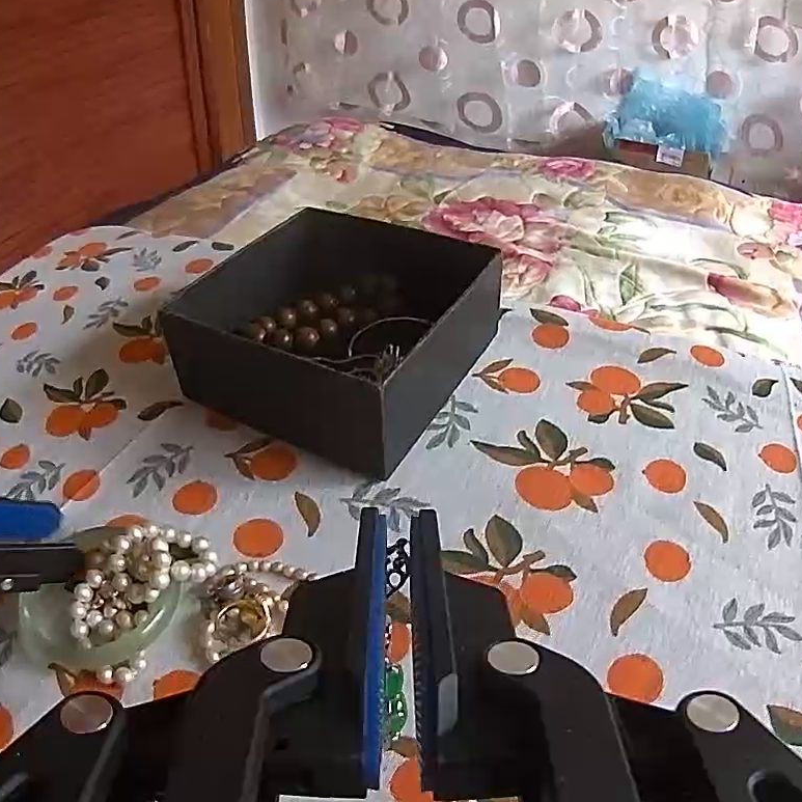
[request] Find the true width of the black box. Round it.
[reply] 6 inches
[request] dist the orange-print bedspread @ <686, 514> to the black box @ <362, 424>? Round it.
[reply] 6 inches
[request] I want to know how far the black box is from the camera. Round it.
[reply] 10 inches
